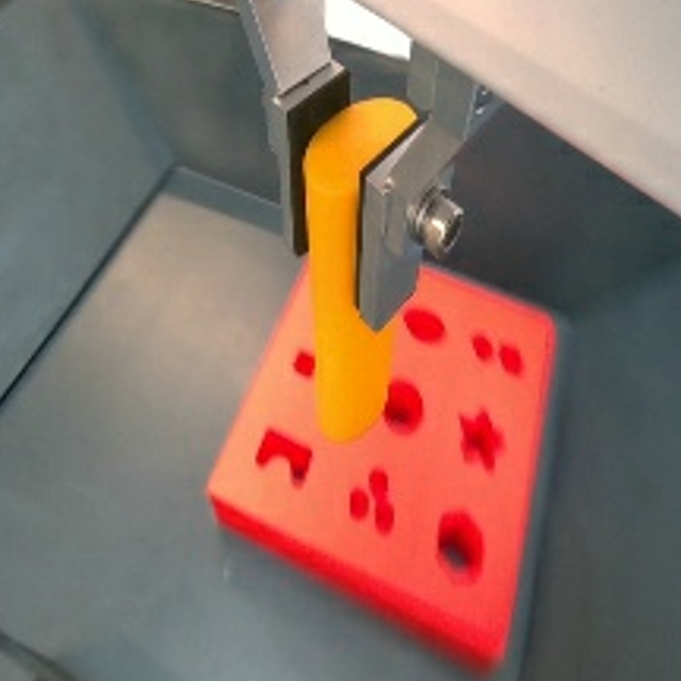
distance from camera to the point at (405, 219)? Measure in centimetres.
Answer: 11.5
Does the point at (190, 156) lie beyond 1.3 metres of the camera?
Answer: no
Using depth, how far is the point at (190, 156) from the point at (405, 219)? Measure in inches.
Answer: 21.7
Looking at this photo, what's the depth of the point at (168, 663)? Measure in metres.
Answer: 0.363
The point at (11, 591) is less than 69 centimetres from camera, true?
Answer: yes
